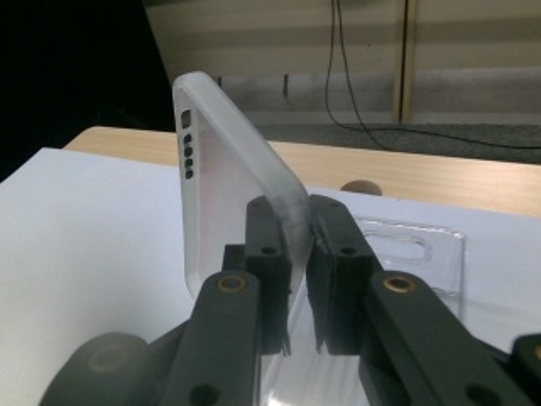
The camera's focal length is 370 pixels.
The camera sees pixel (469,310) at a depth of 0.29 metres.
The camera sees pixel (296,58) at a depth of 1.50 metres.
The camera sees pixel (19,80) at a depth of 1.04 metres.
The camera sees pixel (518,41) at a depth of 1.23 metres.
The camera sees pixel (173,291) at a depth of 0.36 metres.
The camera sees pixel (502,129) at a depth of 1.48 metres.
